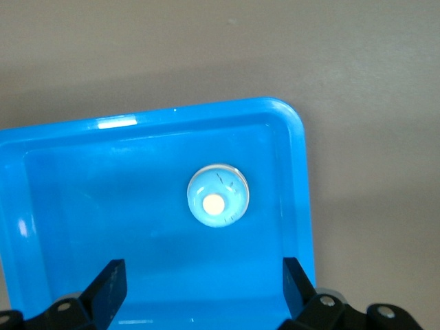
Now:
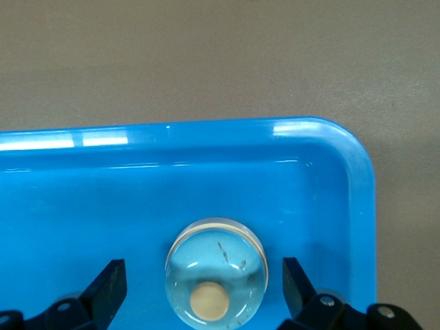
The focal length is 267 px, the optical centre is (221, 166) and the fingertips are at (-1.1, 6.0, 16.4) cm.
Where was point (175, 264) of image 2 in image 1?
[193, 186]
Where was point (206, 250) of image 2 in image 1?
[210, 178]
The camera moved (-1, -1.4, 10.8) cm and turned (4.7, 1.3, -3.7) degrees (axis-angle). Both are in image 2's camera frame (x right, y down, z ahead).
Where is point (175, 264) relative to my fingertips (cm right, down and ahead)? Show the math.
Match in image 1: (193, 186)
Lens distortion: small
Corrected for the turn = (193, 186) rotated by (-4.7, -1.3, 3.7) degrees = (185, 206)
Disparity in y = 206 - 264 = -58 px
Pixels from centre = 206 - 166 = 40 px
Depth = (focal length * move down - pixels from centre * move ahead) / disparity = (267 * (-1.4) - 40 * 10.8) / (-58) = (-373.8 - 432) / (-58) = -805.8 / (-58) = 13.9 cm
Right of the camera = (x - centre x) * depth / focal length = (175 - 221) * 13.9 / 267 = -2.4 cm
Down from the camera = (y - centre y) * depth / focal length = (264 - 166) * 13.9 / 267 = 5.1 cm
From the fingertips = (right, down, depth) - fingertips = (-2.4, 5.1, 13.9) - (-1.1, 6.0, 16.4) = (-1.3, -0.9, -2.5) cm
Between the fingers? maybe
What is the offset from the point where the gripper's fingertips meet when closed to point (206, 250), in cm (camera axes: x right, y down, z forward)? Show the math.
Match in image 1: (210, 178)
Lens distortion: small
Corrected for the turn = (210, 178) rotated by (-4.7, -1.3, 3.7) degrees = (202, 199)
Disparity in y = 199 - 250 = -51 px
Pixels from centre = 199 - 166 = 33 px
Depth = (focal length * move down - pixels from centre * move ahead) / disparity = (267 * (-1.4) - 33 * 10.8) / (-51) = (-373.8 - 356.4) / (-51) = -730.2 / (-51) = 14.3 cm
Right of the camera = (x - centre x) * depth / focal length = (206 - 221) * 14.3 / 267 = -0.8 cm
Down from the camera = (y - centre y) * depth / focal length = (250 - 166) * 14.3 / 267 = 4.5 cm
From the fingertips = (right, down, depth) - fingertips = (-0.8, 4.5, 14.3) - (-1.1, 6.0, 16.4) = (0.3, -1.5, -2.1) cm
Between the fingers? maybe
